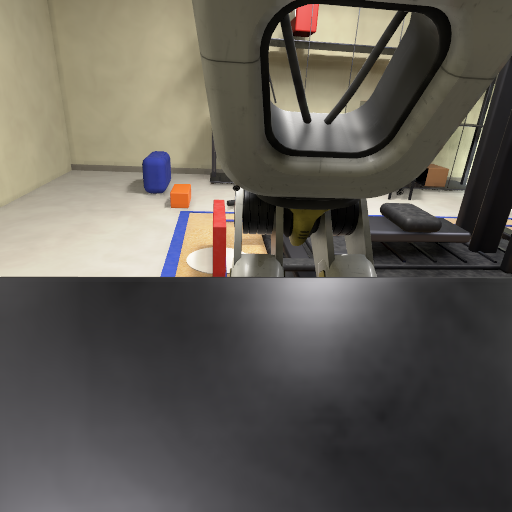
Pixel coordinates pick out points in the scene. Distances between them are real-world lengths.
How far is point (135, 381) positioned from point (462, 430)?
0.13m

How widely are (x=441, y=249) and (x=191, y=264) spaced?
1.82 meters

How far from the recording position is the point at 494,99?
252.5 cm

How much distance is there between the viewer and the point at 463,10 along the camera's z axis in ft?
1.32

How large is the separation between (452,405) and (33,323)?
0.20m

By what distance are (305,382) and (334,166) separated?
47.9 centimetres

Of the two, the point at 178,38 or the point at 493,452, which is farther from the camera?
the point at 178,38

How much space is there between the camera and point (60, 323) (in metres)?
0.18

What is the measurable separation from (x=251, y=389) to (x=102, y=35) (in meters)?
5.42

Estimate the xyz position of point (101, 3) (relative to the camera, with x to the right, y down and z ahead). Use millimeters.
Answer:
(-1832, -2995, 4300)

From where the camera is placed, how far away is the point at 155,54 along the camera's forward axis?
4566 millimetres

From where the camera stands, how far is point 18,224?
297.2cm

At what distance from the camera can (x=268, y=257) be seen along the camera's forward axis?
692 mm

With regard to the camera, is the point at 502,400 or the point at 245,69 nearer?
the point at 502,400

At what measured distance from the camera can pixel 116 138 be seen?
4.92 metres

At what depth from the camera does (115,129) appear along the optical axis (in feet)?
15.98

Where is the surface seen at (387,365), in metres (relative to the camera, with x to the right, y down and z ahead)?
(0.061, 0.051, 0.168)

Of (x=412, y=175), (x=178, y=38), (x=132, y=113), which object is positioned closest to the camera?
(x=412, y=175)

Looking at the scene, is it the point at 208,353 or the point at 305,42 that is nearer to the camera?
the point at 208,353

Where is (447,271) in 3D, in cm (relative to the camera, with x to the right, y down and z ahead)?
(127.8, 10.3, 242.0)

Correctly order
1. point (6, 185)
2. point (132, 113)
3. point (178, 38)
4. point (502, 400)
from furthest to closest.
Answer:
1. point (132, 113)
2. point (178, 38)
3. point (6, 185)
4. point (502, 400)

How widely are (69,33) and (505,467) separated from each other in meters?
5.60

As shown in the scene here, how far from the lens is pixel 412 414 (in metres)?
0.14
